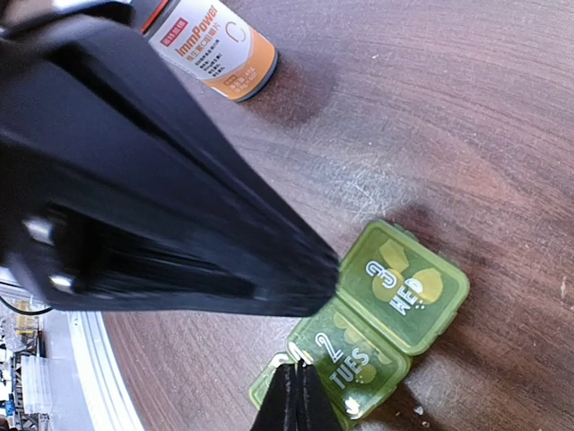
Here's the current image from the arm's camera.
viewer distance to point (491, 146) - 9.8 centimeters
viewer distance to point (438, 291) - 7.7 centimeters
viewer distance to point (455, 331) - 9.1 centimeters
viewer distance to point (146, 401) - 19.4 centimeters
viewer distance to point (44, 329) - 55.8 centimeters
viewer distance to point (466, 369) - 8.3 centimeters
